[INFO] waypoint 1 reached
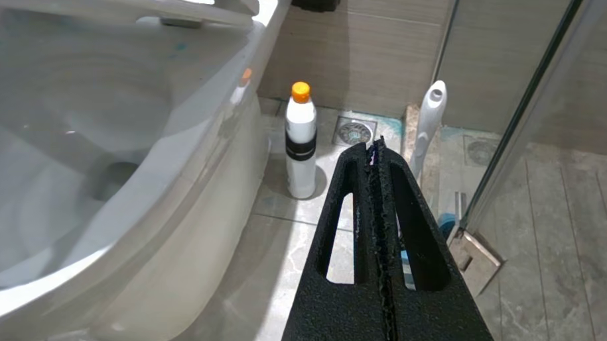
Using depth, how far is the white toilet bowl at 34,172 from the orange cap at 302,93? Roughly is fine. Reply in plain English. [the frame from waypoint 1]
Just about 40 cm.
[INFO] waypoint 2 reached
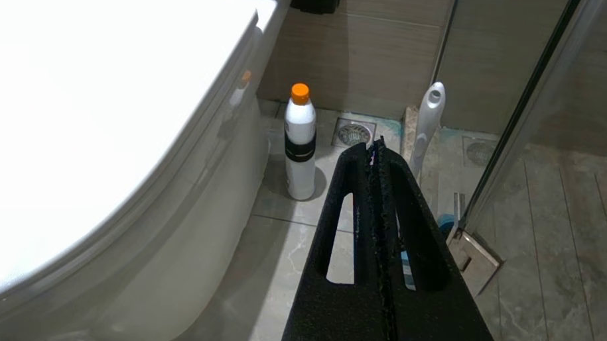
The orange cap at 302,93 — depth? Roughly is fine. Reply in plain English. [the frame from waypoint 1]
Maybe 69 cm.
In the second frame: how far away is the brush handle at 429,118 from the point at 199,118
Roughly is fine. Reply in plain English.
Looks like 26 cm.
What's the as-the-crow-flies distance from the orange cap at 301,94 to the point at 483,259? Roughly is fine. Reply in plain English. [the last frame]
Roughly 39 cm.
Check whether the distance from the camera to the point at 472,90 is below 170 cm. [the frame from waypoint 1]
Yes.
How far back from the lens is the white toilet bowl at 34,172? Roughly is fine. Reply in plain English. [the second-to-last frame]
61 cm, roughly.
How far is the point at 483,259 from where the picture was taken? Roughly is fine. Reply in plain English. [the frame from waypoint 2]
I'd estimate 46 cm.
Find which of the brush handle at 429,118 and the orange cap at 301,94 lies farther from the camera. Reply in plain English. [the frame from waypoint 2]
That would be the orange cap.
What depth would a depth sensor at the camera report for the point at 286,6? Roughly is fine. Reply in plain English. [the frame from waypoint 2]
Looks like 69 cm.
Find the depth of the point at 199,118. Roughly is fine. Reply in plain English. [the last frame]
46 cm, roughly.
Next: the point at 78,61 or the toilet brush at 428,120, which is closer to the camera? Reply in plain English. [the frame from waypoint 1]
Looks like the toilet brush at 428,120.
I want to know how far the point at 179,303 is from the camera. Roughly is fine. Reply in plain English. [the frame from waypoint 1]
Estimated at 66 cm.
